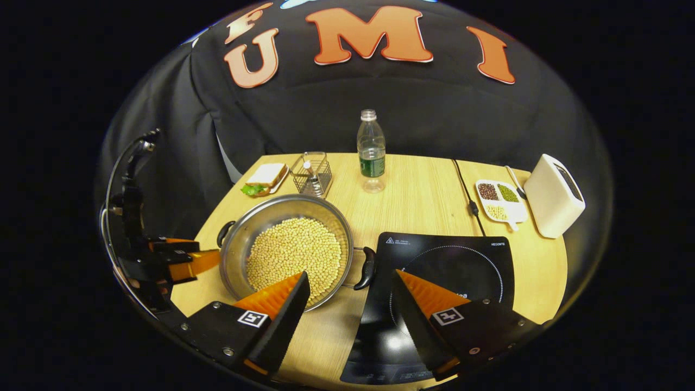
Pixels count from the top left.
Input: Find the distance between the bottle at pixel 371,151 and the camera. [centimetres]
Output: It's 35.2 cm away.
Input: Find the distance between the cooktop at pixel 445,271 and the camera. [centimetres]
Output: It's 24.5 cm away.
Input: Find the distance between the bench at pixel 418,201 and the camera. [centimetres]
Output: It's 40.3 cm away.
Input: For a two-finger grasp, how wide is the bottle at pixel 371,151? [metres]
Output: About 0.058 m, judging by the image.
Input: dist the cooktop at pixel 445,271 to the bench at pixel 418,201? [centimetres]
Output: Straight line: 21.0 cm.
